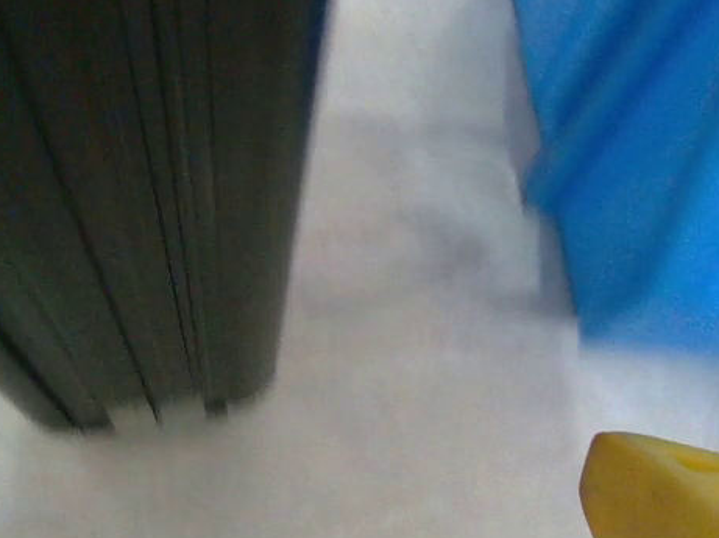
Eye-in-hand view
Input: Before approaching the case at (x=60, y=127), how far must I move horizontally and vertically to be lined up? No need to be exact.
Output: left 3 cm and up 5 cm
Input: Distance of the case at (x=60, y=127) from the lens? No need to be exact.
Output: 8 cm
